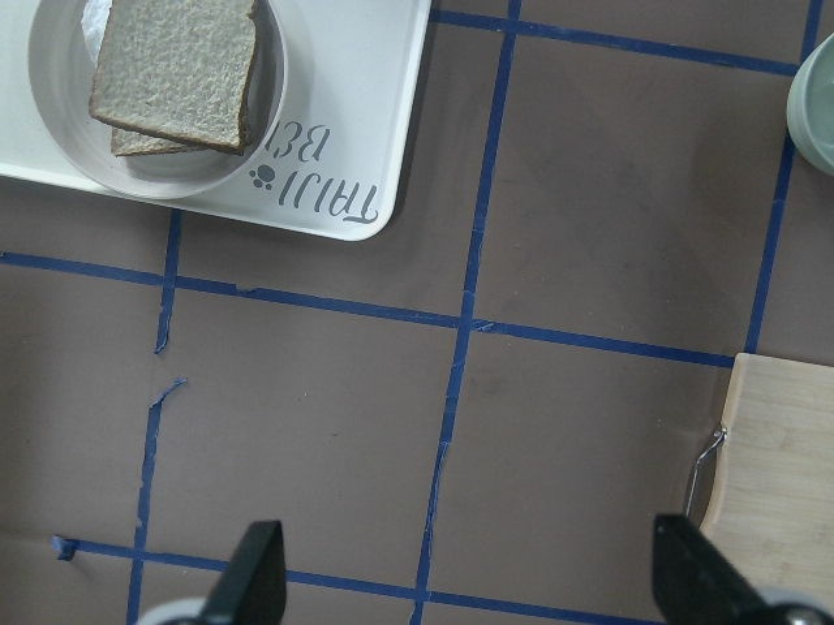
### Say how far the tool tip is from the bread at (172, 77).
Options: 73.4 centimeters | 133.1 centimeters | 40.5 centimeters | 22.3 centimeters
40.5 centimeters

